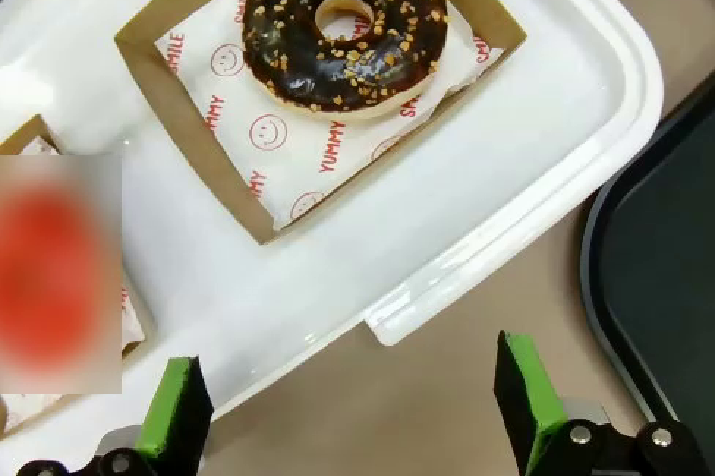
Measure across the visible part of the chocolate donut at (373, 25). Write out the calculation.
Actual span ≈ 8.8 cm
Edges: (243, 25), (446, 25)
Span in the image = 446 - 243 = 203 px
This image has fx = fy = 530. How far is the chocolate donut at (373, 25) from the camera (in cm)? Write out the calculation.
Distance from the camera = focal length × actual span / span in the image = 530 × 8.8 / 203 = 23.0 cm
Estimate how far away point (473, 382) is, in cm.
22.2
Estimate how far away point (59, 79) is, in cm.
28.6
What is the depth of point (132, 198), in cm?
26.5
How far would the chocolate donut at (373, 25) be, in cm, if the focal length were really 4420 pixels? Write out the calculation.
Distance from the camera = focal length × actual span / span in the image = 4420 × 8.8 / 203 = 191.6 cm
